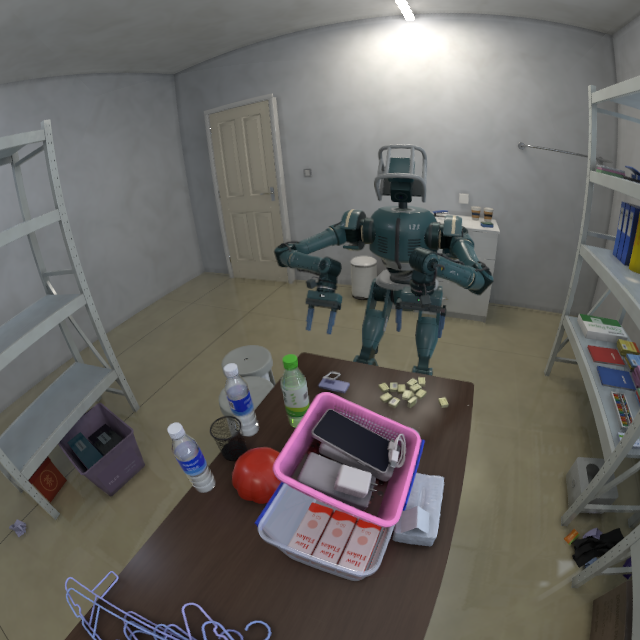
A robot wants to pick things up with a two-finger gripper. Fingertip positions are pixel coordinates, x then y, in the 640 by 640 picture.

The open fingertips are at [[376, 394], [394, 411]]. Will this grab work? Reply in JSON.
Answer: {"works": true}

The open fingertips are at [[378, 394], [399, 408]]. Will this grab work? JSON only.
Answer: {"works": true}

